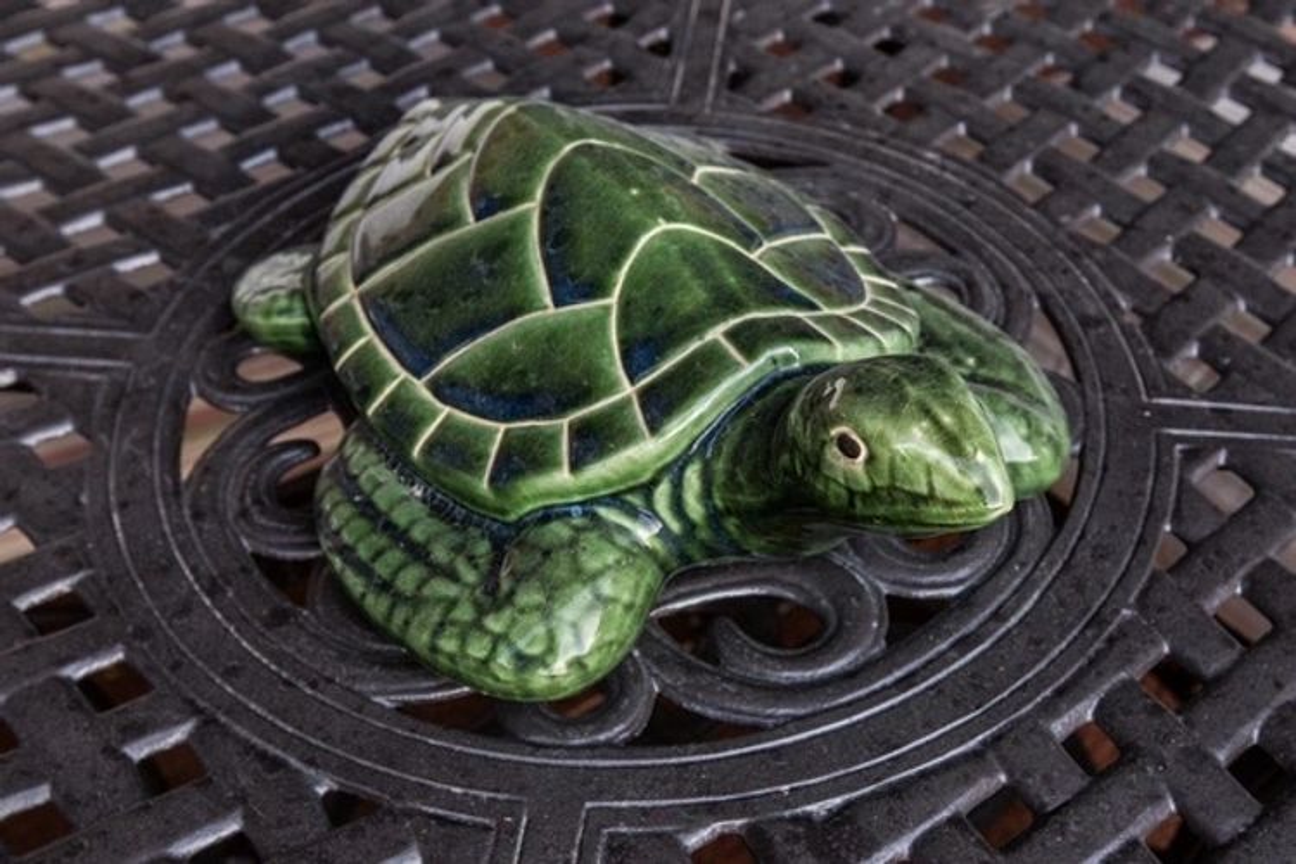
Depth of the turtle figurine @ 621,382 from the viewer? Tell me briefly.
Close to 48.3cm.
Depth of pixel 38,102 from the viewer? Tell me briefly.
Close to 64.9cm.
Depth of pixel 978,444 from the viewer? Tell me briefly.
Close to 45.2cm.
